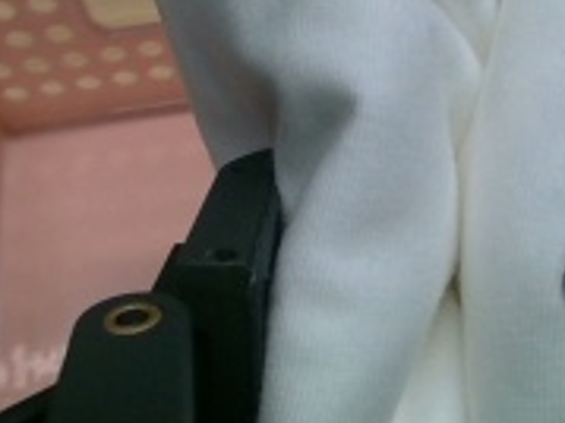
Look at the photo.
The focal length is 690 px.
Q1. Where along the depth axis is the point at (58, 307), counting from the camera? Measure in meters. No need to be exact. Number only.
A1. 0.27

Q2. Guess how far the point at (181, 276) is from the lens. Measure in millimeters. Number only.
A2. 74

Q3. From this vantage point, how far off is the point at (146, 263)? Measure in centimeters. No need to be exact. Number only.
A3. 28

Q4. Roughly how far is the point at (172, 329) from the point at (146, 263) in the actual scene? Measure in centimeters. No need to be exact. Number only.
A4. 21

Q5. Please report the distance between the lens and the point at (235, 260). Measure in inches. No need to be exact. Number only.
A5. 3

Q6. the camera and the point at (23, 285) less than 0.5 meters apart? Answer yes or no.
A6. yes

